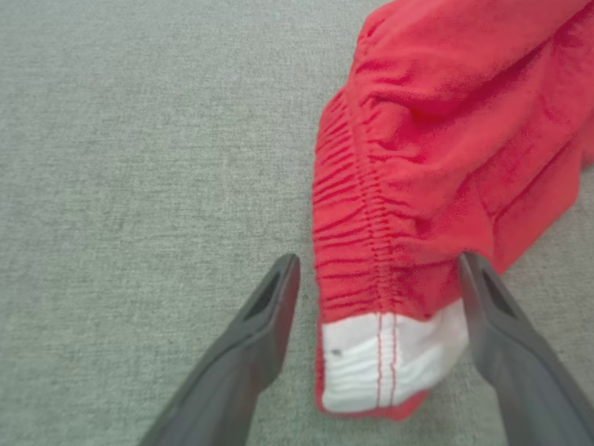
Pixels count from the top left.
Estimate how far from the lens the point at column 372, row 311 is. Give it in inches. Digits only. 3.6
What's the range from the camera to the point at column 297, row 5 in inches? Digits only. 10.7
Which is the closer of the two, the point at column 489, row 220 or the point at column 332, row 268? point at column 332, row 268
